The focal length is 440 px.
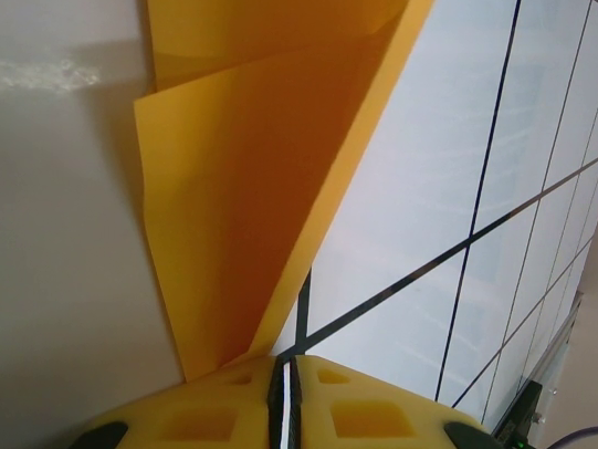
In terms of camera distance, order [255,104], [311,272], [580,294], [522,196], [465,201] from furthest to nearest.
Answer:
1. [580,294]
2. [522,196]
3. [465,201]
4. [311,272]
5. [255,104]

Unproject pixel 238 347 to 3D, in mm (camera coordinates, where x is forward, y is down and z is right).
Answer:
(83, 23, -12)

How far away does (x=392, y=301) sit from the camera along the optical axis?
13.6cm

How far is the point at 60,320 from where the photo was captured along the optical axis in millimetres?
57

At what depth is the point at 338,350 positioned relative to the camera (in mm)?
118

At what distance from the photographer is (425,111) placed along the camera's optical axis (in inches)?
4.60

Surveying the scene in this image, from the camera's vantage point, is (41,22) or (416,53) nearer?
(41,22)

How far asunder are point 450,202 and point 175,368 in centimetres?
10.8

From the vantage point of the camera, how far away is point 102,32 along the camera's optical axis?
5.0 centimetres

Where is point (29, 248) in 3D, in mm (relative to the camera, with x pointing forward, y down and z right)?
(51, 3, -33)

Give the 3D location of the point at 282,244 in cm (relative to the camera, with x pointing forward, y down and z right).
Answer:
(7.8, 0.4, -0.3)

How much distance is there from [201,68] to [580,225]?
42.0 cm

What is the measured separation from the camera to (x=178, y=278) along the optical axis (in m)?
0.069

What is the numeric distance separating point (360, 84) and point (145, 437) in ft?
0.203

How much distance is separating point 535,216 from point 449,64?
0.163 m

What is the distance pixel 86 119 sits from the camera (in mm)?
52

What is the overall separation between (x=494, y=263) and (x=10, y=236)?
0.682 feet

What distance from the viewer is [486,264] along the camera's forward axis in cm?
20.4

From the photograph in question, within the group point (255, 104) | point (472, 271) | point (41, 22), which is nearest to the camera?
point (41, 22)

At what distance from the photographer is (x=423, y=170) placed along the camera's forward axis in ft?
0.415

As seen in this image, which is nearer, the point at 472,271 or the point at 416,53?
the point at 416,53

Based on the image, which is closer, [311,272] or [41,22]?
[41,22]
